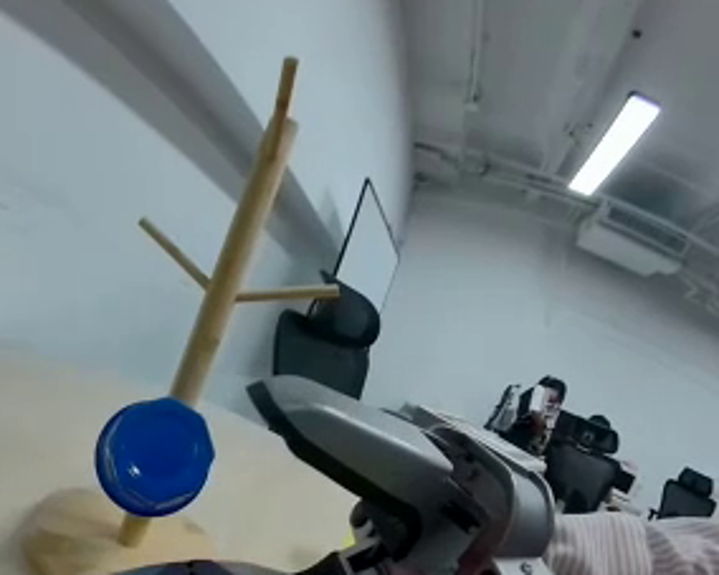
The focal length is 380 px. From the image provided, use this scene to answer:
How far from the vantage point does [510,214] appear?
445.9 cm

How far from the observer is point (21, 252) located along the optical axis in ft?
1.804

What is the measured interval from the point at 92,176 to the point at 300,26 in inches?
33.26

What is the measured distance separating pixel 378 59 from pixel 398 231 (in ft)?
7.485

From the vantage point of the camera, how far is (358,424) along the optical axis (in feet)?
0.401

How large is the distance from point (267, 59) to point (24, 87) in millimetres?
672

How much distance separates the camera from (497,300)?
4.223 metres

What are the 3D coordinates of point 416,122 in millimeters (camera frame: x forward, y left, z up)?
(3619, -563, 1460)

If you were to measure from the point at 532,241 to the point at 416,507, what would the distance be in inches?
183.12

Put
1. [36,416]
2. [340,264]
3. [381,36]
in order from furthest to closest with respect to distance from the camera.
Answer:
1. [381,36]
2. [340,264]
3. [36,416]

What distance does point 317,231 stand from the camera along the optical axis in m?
1.983

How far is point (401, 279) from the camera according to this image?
4.315m

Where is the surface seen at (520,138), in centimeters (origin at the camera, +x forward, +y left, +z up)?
(352.6, -143.7, 128.7)

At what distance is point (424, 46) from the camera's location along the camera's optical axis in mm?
2719

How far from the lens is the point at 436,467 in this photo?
135 mm

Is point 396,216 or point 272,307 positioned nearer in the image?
point 272,307

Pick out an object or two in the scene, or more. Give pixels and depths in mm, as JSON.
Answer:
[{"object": "mug tree", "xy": [216, 297], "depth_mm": 231}]

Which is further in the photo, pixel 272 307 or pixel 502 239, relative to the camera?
pixel 502 239
